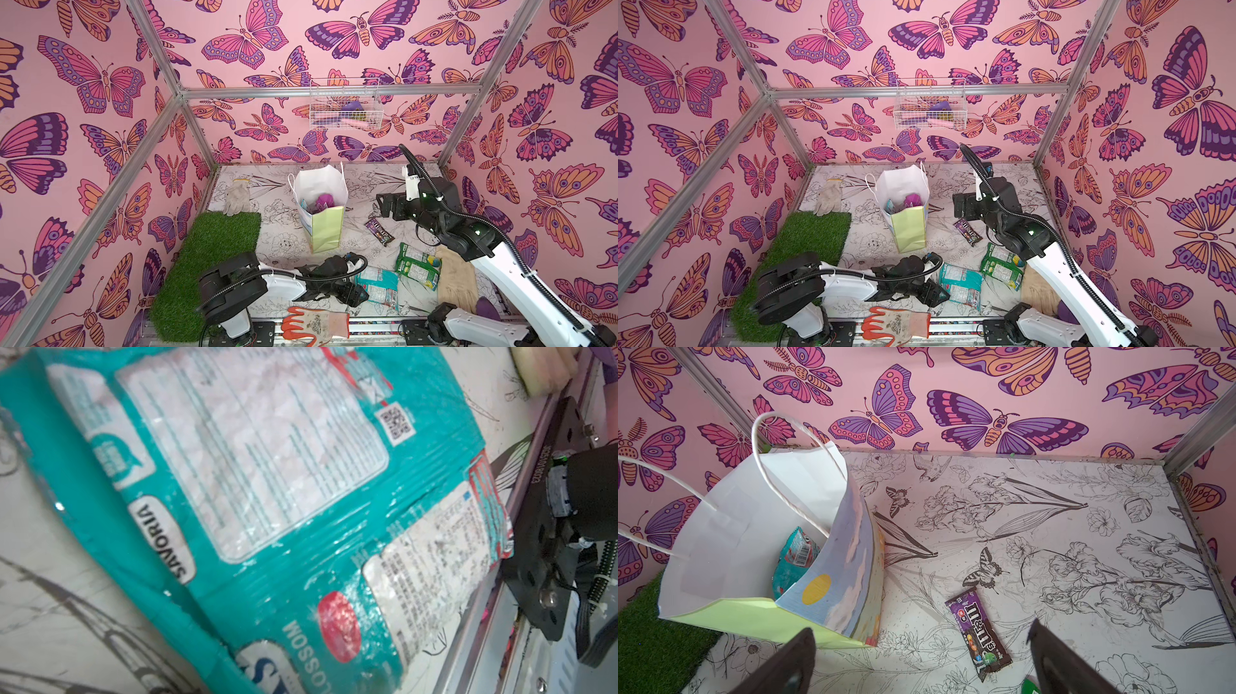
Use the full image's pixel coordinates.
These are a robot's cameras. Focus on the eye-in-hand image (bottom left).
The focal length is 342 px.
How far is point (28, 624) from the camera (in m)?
0.079
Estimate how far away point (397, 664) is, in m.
0.102
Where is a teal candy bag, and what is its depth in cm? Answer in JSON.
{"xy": [262, 488], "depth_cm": 8.8}
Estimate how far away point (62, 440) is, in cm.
8.0
